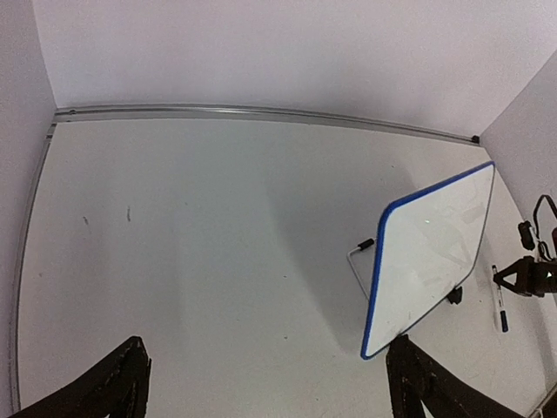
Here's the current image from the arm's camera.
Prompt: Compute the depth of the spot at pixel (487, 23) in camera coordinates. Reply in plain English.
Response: Close to 43.9 centimeters.

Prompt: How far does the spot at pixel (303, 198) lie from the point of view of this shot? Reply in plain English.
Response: 46.4 centimeters or so.

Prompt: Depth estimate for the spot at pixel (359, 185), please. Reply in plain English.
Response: Looks like 51.3 centimeters.

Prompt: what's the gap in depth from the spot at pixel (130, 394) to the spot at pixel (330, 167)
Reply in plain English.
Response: My estimate is 44.0 centimeters.

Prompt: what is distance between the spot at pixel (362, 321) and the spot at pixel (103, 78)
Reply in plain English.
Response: The distance is about 57.4 centimeters.

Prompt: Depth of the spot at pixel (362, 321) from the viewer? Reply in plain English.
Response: Roughly 37.9 centimeters from the viewpoint.

